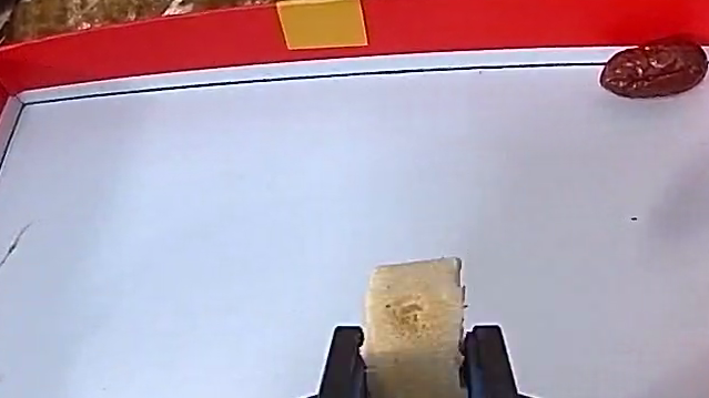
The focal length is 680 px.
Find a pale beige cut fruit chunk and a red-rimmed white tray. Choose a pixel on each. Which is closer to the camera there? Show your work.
Pale beige cut fruit chunk: at (414, 315), depth ≈ 11.1 cm
Red-rimmed white tray: at (149, 220), depth ≈ 19.0 cm
Comparison: 11.1 < 19.0
Closer to the camera: pale beige cut fruit chunk
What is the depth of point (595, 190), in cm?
18.0
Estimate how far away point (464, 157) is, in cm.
18.9
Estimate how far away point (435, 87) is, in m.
0.20
